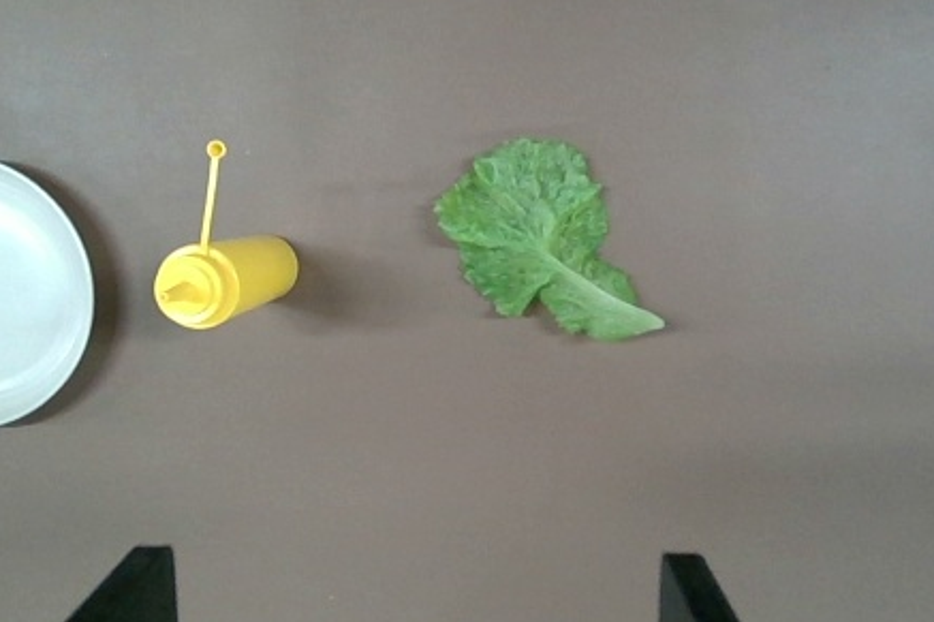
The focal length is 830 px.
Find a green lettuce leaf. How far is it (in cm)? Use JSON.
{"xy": [524, 214], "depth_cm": 57.5}
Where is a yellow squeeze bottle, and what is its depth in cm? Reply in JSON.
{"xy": [210, 283], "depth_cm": 45.0}
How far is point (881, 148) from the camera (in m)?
0.58
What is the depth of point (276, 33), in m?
0.59
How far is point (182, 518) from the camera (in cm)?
61.8
